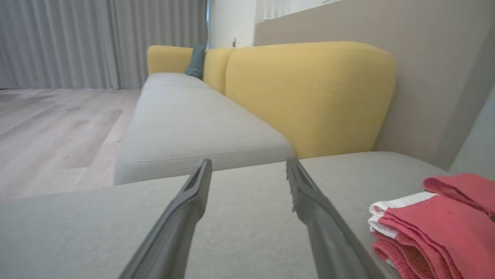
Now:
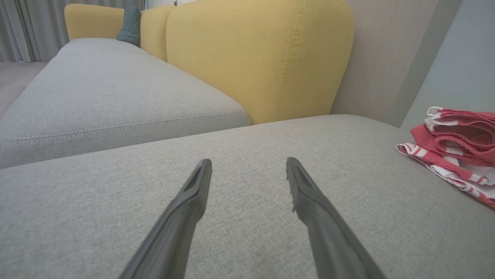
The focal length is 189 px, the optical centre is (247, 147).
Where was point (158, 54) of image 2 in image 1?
[218, 87]
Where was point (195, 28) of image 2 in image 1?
[252, 71]
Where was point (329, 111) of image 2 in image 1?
[371, 148]
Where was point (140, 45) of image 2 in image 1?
[203, 79]
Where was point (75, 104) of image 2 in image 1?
[172, 138]
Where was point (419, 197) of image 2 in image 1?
hidden
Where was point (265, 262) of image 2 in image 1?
[301, 255]
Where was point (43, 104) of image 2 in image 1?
[151, 136]
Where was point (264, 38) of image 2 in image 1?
[311, 86]
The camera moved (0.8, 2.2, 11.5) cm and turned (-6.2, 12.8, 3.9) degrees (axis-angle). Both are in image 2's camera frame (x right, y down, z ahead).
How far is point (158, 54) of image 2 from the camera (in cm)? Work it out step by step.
Same point in image 1: (218, 87)
Lens distortion: small
Without the rotation = (218, 87) rotated by (6.2, -12.8, -3.9) degrees = (165, 63)
Shift in y = 63 − 54 = 9 px, too small to triangulate
Depth ≈ 138.6 cm
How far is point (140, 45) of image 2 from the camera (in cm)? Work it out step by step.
Same point in image 1: (203, 79)
Lens distortion: small
Without the rotation = (203, 79) rotated by (6.2, -12.8, -3.9) degrees = (146, 53)
Shift in y = 53 − 45 = 8 px, too small to triangulate
Depth ≈ 184.6 cm
